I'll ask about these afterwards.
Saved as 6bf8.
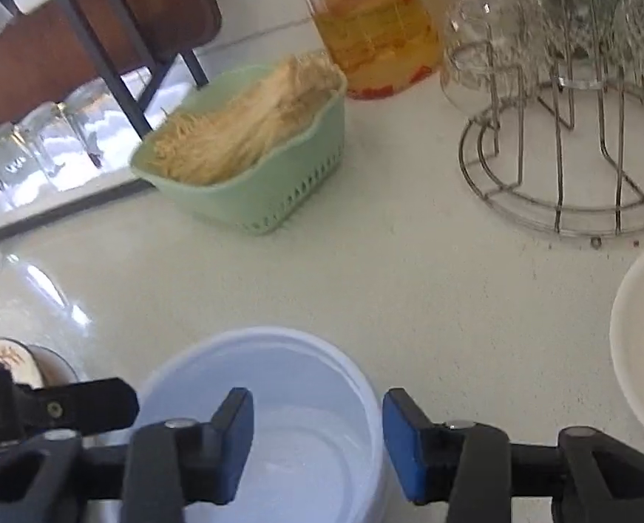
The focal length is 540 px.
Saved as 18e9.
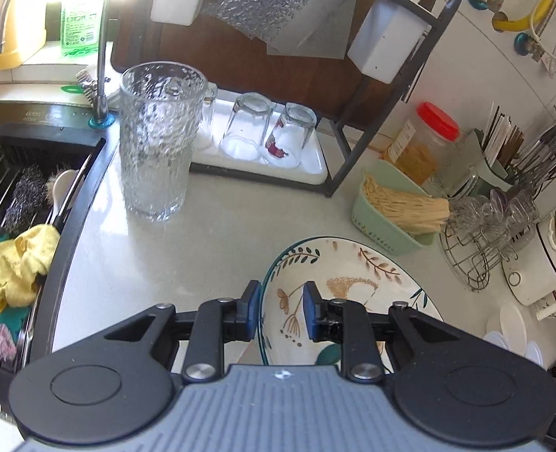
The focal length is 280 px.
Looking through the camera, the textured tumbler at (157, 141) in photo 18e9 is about 21.5 centimeters away.
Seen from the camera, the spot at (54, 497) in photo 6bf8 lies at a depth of 6.5 centimeters.
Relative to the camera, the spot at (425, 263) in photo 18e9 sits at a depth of 41.9 centimeters.
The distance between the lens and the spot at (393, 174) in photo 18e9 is 42.9 centimeters.
